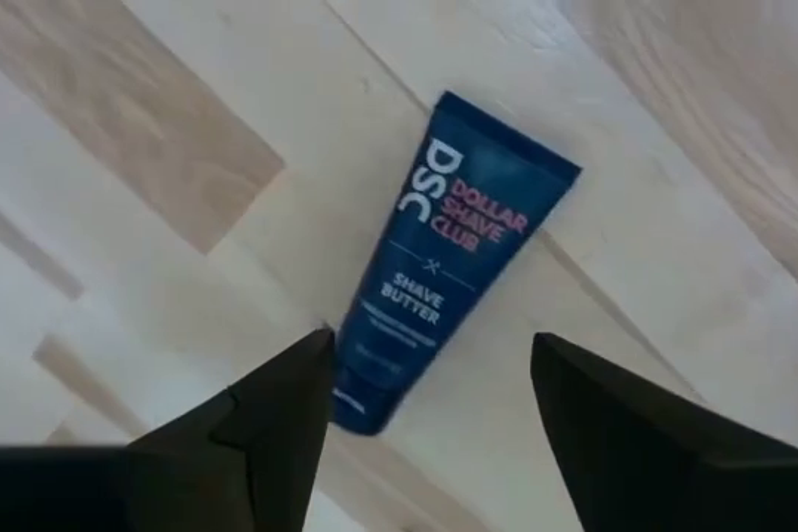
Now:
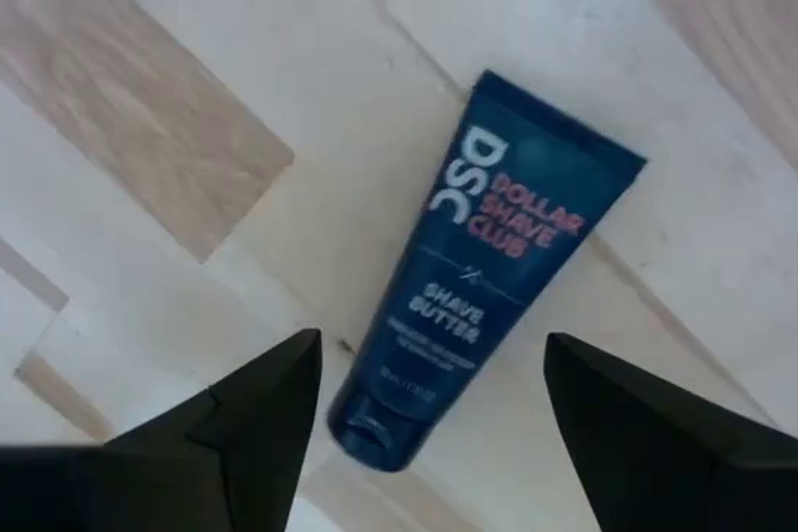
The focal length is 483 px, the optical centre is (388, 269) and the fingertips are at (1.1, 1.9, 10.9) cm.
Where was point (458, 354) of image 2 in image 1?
[423, 334]
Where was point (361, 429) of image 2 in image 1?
[341, 397]
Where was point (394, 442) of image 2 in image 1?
[369, 409]
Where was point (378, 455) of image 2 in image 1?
[354, 420]
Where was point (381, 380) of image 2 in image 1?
[357, 355]
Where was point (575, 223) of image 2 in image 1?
[520, 222]
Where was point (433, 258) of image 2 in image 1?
[400, 252]
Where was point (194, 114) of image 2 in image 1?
[194, 124]
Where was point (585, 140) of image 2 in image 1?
[529, 151]
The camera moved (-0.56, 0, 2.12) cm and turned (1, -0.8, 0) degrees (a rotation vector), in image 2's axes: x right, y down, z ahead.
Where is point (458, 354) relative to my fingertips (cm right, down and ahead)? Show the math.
In image 1: (423, 334)
Lens distortion: small
With the camera's turn undone = (423, 334) rotated by (-1, 0.8, 0) degrees = (430, 343)
Shift in x = 430 - 458 = -28 px
Pixels from centre = 430 - 388 = 42 px
Depth = (focal length · move right - pixels from centre · move ahead) / shift = (483 · (-0.56) - 42 · 2.12) / (-28) = (-270.48 - 89.04) / (-28) = -359.52 / (-28) = 12.8 cm
Right of the camera = (x - centre x) · depth / focal length = (458 - 388) · 12.8 / 483 = 1.9 cm
Down from the camera = (y - centre y) · depth / focal length = (354 - 269) · 12.8 / 483 = 2.3 cm
Offset = (right, down, depth) - fingertips = (1.9, 2.3, 12.8) - (1.1, 1.9, 10.9) = (0.8, 0.4, 1.9) cm
Would the fingertips close on that exact spot? no
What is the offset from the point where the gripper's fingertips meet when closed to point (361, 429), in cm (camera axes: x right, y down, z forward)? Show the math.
In image 1: (341, 397)
Lens distortion: small
With the camera's turn undone = (341, 397) rotated by (-1, 0.8, 0) degrees = (348, 406)
Shift in y = 406 - 429 = -23 px
Pixels from centre = 406 - 269 = 137 px
Depth = (focal length · move down - pixels from centre · move ahead) / shift = (483 · 0 - 137 · 2.12) / (-23) = (0 - 290.44) / (-23) = -290.44 / (-23) = 12.6 cm
Right of the camera = (x - centre x) · depth / focal length = (361 - 388) · 12.6 / 483 = -0.7 cm
Down from the camera = (y - centre y) · depth / focal length = (429 - 269) · 12.6 / 483 = 4.2 cm
Offset = (right, down, depth) - fingertips = (-0.7, 4.2, 12.6) - (1.1, 1.9, 10.9) = (-1.8, 2.3, 1.7) cm
Would the fingertips close on that exact spot? no
